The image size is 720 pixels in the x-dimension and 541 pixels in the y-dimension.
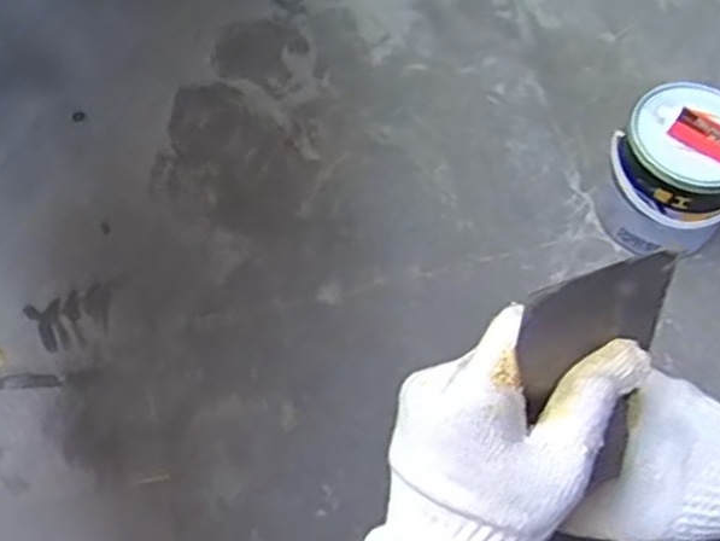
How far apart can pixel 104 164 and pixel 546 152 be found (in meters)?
0.606

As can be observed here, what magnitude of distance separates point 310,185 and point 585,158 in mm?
380

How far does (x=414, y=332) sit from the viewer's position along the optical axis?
1.031 meters

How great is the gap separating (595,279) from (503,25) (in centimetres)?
103.4

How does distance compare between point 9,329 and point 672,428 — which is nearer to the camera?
point 672,428

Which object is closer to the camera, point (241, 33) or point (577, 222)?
point (577, 222)

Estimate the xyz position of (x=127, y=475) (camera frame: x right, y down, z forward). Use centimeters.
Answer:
(-24.8, 21.8, 91.7)

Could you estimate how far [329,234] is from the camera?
1.097m

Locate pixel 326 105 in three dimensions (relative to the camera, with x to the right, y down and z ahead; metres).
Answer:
(-0.048, -0.233, 1.202)

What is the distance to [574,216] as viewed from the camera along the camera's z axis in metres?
1.109

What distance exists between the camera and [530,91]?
1.220m

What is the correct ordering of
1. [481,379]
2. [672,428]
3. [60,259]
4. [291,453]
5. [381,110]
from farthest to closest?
[381,110], [60,259], [291,453], [672,428], [481,379]

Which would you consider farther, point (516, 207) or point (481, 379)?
point (516, 207)

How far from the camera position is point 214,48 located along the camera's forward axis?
1255 mm

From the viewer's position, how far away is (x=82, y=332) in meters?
1.023

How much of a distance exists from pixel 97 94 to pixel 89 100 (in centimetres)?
1.3

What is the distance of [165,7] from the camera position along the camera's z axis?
1.279 meters

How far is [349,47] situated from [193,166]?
295 mm

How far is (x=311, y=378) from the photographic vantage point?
1.001m

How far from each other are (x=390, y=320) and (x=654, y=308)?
0.679 meters

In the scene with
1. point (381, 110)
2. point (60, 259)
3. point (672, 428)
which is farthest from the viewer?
point (381, 110)

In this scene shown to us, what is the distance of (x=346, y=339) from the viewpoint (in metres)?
1.025

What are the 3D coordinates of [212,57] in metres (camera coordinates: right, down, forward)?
(-0.215, -0.311, 1.249)
